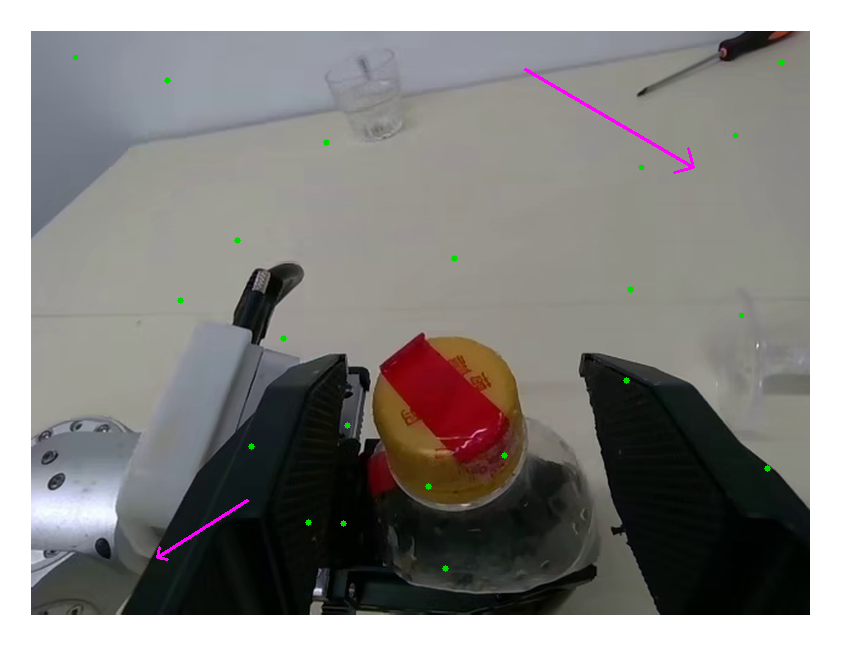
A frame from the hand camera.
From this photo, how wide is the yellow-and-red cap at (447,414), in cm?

2.9

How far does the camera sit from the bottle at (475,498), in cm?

9.8

